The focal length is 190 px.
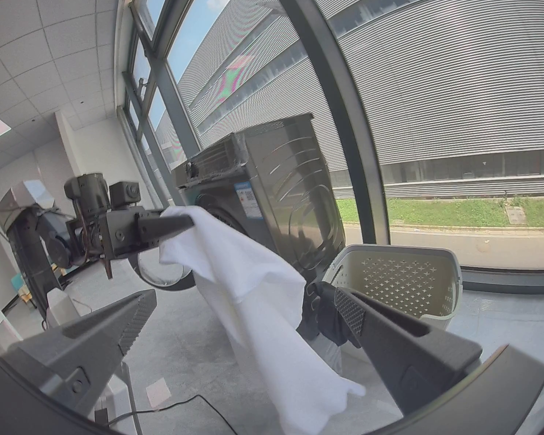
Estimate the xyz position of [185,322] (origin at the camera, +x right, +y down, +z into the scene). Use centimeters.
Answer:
(-50.9, 66.4, 103.2)

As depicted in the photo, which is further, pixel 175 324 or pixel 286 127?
pixel 175 324

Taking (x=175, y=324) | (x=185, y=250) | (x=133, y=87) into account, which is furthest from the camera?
(x=133, y=87)

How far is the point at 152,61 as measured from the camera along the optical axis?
1.171 m

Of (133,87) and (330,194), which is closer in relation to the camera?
(330,194)

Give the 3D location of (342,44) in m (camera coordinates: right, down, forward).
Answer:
(0.287, -0.622, 0.519)

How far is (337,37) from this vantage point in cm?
51.2

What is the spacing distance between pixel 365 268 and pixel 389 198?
1.011 feet

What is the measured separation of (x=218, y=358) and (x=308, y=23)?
1.398m

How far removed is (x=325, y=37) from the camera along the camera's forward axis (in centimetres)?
49.5

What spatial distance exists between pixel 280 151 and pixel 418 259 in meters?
0.536

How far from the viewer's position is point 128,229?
0.578 ft

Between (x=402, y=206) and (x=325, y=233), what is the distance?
35.1 cm

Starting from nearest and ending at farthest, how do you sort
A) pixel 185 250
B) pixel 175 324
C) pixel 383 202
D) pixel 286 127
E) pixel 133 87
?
pixel 185 250, pixel 286 127, pixel 383 202, pixel 175 324, pixel 133 87

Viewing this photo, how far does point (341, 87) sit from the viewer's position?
1.789 ft

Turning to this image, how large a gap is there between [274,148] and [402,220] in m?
0.635

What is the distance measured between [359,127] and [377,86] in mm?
168

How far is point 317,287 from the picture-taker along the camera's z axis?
535 millimetres

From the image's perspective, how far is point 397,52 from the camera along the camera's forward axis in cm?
43.3

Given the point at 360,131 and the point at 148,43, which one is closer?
the point at 360,131

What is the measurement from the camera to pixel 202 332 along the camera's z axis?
93.5 centimetres

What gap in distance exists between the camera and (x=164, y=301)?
127.2 centimetres

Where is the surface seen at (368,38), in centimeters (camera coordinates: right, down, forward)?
(36.0, -59.7, 45.7)
